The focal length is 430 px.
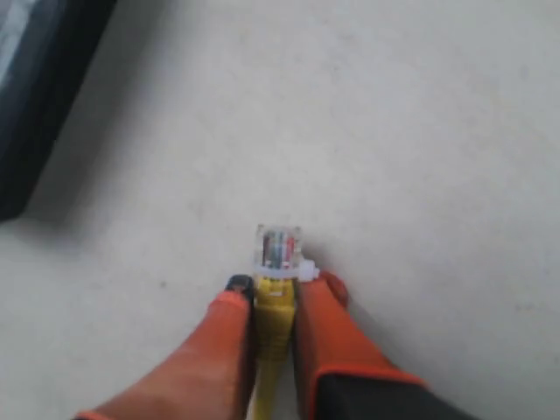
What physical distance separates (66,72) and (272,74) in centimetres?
5.0

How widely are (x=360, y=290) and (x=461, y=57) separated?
0.07 meters

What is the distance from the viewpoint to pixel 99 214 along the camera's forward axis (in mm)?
116

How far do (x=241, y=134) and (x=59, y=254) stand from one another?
0.06 meters

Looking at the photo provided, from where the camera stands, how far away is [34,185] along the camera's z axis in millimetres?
111

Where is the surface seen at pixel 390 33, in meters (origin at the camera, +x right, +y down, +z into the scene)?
(0.030, -0.042, 0.116)

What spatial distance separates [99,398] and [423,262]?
9.9 centimetres

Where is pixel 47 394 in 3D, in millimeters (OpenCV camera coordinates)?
(-64, 56, 121)

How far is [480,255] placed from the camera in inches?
4.94

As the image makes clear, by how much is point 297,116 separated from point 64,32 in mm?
58

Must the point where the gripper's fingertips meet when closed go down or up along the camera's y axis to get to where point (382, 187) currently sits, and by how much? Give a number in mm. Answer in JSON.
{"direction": "up", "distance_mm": 33}

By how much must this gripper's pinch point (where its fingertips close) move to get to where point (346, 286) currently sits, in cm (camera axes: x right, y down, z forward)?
(2.0, -0.5, 0.3)

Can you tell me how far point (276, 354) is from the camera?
0.361ft

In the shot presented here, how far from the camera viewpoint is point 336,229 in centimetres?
12.1

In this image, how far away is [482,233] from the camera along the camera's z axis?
0.12 metres

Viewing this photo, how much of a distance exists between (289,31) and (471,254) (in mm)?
81

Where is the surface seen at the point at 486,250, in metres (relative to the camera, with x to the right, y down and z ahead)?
(0.060, 0.017, 0.125)

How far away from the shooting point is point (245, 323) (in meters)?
0.09

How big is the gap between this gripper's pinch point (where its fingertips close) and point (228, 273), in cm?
1.6

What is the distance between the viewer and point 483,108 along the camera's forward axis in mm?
120

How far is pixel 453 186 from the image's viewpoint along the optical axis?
12.2cm

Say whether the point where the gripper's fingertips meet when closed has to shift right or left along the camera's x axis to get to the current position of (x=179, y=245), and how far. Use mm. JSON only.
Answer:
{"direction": "left", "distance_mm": 27}
